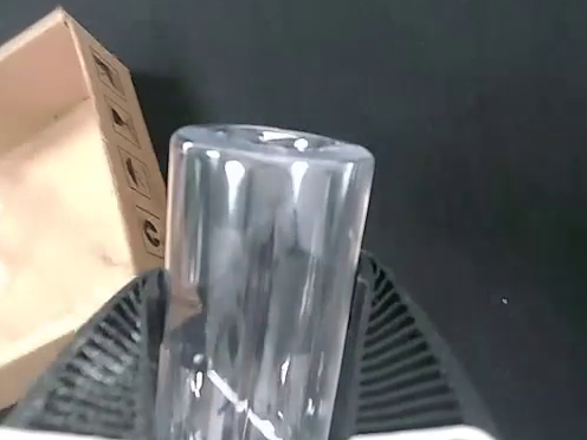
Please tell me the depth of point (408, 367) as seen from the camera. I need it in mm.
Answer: 100
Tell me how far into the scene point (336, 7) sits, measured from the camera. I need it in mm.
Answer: 259
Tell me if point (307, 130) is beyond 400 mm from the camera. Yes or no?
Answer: No.
